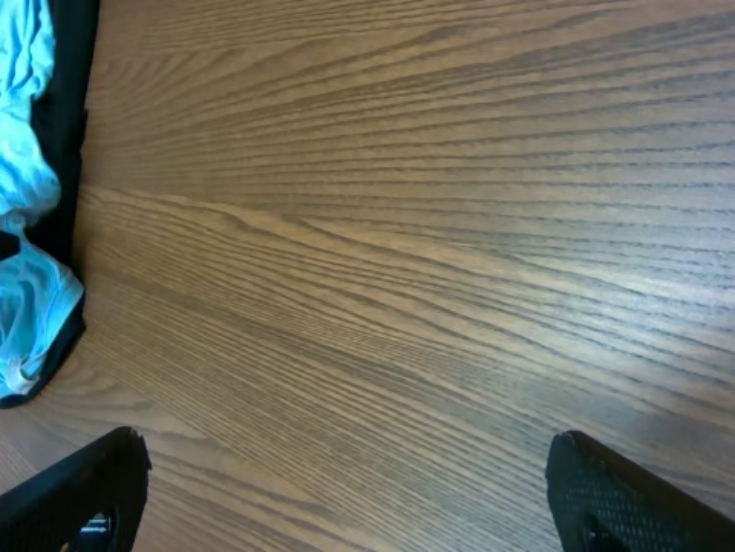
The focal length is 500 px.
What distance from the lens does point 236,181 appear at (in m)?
0.357

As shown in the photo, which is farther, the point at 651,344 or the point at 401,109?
the point at 401,109

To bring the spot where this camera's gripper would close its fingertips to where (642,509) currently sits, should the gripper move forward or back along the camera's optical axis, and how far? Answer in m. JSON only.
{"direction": "back", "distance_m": 0.027}

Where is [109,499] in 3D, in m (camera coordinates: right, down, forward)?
(-0.042, 0.036, 0.079)

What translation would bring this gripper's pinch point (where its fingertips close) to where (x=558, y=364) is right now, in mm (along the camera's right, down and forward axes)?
(91, 6, 136)

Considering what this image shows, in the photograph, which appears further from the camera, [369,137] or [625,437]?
[369,137]

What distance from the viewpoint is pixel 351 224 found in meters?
0.300

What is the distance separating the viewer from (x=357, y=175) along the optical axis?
300 mm

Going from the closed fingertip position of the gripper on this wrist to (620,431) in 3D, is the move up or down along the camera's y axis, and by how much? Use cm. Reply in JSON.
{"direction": "down", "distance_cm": 3.2}

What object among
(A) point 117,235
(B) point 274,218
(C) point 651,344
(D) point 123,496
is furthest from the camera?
(A) point 117,235

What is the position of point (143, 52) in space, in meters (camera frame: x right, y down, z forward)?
(-0.206, -0.204, 0.443)

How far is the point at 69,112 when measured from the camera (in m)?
0.486

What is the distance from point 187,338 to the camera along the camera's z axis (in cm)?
36.9

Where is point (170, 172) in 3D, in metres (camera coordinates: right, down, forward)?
(-0.162, -0.085, 0.401)

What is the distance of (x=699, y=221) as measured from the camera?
0.207 meters

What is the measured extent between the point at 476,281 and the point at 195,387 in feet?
0.737

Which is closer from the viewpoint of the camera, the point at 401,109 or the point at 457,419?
the point at 457,419

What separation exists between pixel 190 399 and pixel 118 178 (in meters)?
0.220

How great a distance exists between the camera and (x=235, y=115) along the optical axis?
36.5cm

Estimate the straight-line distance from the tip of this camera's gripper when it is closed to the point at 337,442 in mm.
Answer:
205

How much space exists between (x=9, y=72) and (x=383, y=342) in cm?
56.5

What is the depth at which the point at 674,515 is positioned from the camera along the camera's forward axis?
63 millimetres

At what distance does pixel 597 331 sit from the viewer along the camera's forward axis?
22.3 cm

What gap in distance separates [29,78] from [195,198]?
32.2 cm

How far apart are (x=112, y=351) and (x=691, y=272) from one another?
419 millimetres

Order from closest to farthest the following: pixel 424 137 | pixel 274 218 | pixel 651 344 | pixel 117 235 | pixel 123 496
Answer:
pixel 123 496 < pixel 651 344 < pixel 424 137 < pixel 274 218 < pixel 117 235

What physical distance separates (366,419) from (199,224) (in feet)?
0.653
